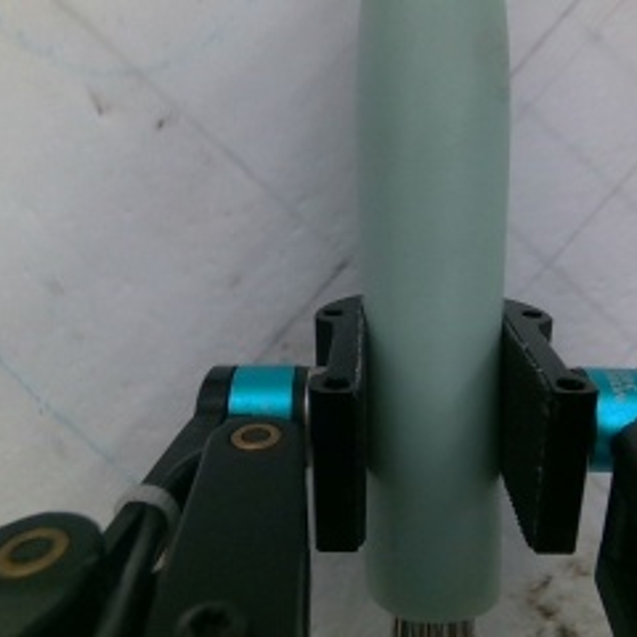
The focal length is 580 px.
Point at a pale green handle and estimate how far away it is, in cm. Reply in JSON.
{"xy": [431, 41], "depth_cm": 7.6}
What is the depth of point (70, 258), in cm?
11.9
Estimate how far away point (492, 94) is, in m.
0.077
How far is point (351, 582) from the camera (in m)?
0.113
